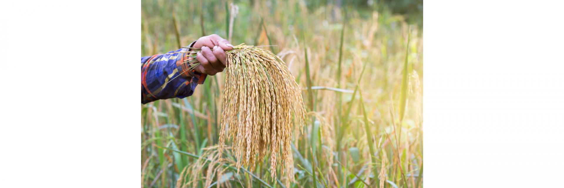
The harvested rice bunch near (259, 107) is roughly 17.3 cm across.
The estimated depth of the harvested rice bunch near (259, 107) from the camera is 106.6 cm.
